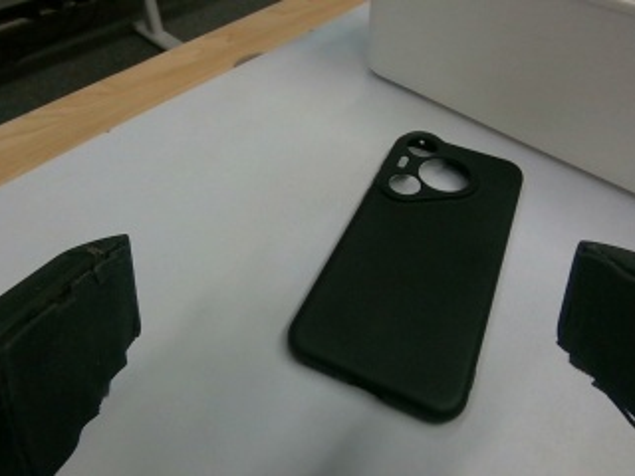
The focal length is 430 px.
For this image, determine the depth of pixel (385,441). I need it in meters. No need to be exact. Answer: I'd say 0.17 m.
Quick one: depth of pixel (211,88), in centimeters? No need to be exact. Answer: It's roughly 32 cm from the lens.
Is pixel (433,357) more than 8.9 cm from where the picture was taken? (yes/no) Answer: Yes
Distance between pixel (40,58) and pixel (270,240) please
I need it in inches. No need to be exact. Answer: It's about 70 in.
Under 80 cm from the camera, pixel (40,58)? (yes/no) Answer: No
